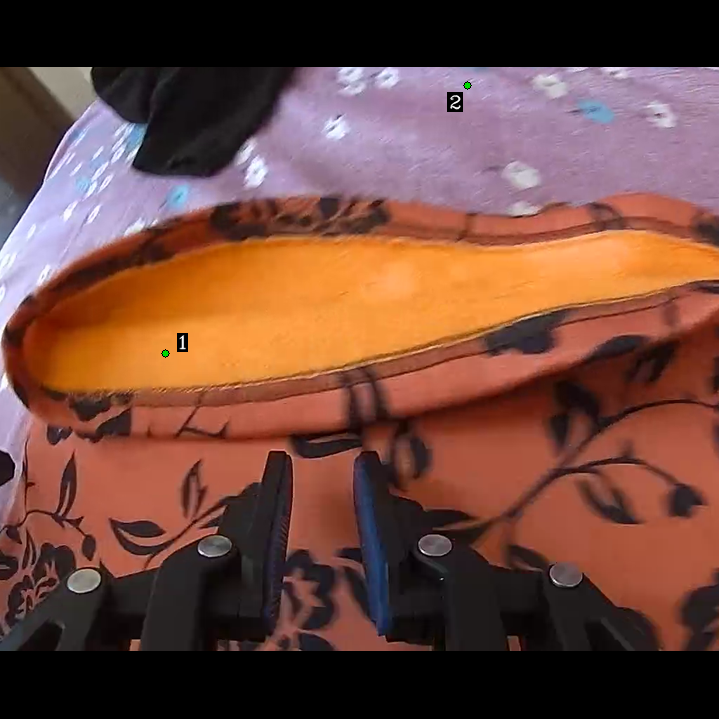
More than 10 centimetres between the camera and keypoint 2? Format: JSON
{"estimate": true}
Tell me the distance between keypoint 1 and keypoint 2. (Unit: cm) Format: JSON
{"estimate_cm": 24.6}
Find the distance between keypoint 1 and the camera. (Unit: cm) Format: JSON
{"estimate_cm": 16.6}
